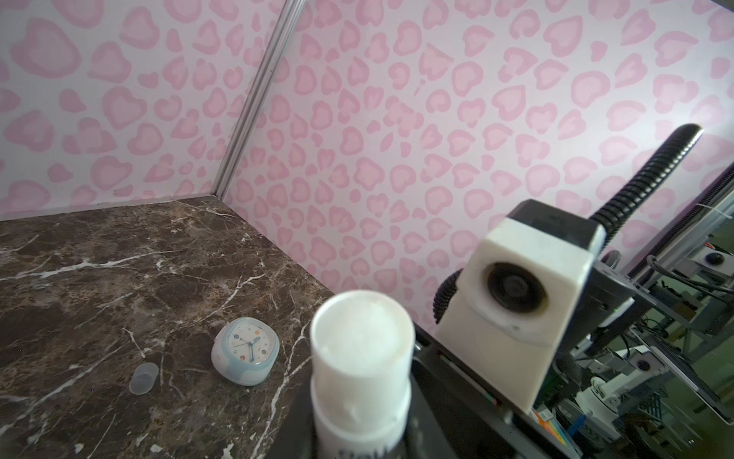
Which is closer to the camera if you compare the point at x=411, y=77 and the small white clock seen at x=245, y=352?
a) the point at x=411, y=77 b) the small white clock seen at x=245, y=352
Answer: b
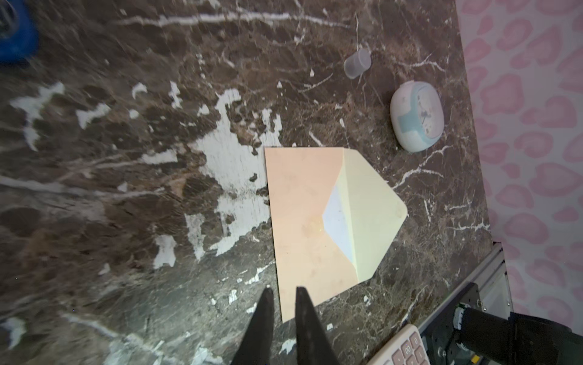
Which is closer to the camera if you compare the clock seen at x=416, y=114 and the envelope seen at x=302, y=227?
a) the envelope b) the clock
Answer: a
